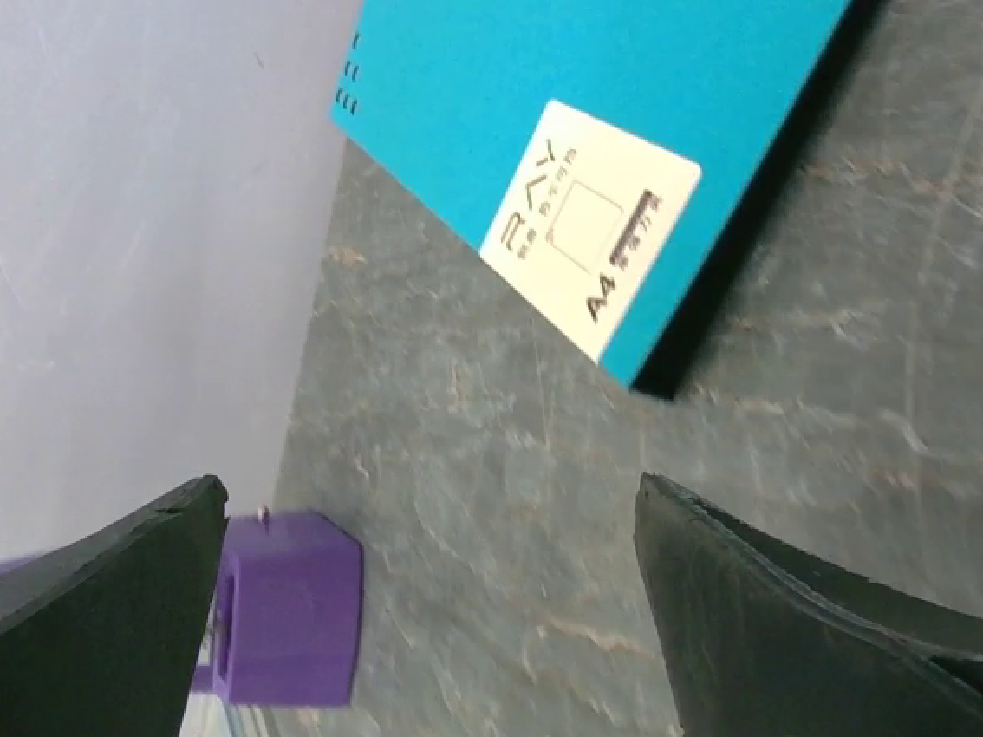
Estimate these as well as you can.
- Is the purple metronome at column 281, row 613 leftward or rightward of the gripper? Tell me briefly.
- The answer is left.
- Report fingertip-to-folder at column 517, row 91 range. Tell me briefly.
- I'd put it at 177 mm.
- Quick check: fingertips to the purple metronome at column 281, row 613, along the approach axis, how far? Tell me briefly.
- 80 mm in the pointing direction.
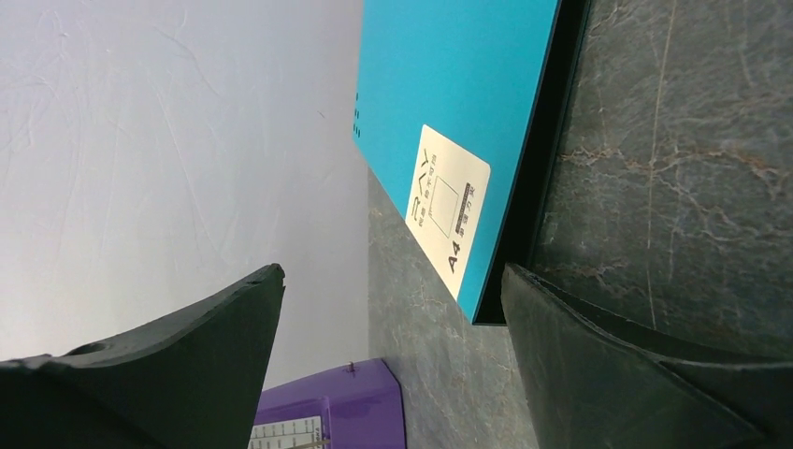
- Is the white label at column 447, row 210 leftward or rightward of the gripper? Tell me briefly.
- The answer is right.
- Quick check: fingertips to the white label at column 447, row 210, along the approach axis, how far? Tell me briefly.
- 38 mm in the pointing direction.
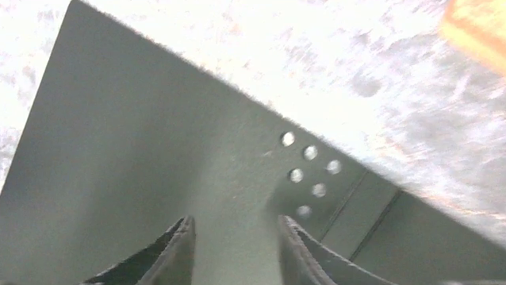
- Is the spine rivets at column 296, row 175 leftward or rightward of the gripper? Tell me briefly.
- The answer is right.
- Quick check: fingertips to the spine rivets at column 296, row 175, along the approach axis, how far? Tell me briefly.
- 45 mm in the pointing direction.
